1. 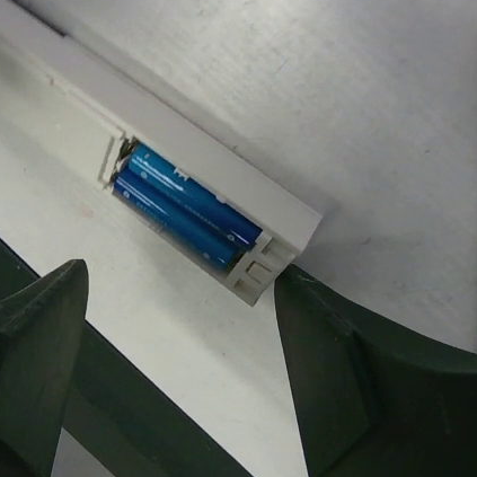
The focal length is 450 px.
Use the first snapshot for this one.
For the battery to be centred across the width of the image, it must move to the right.
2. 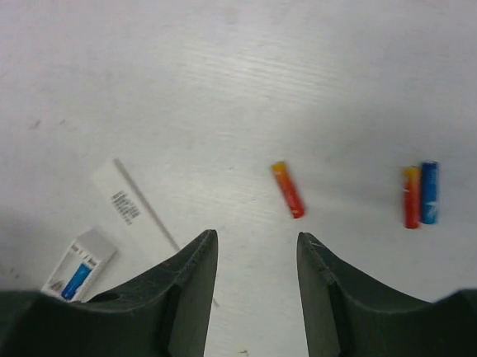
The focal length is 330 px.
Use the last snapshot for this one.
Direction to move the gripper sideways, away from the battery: left.
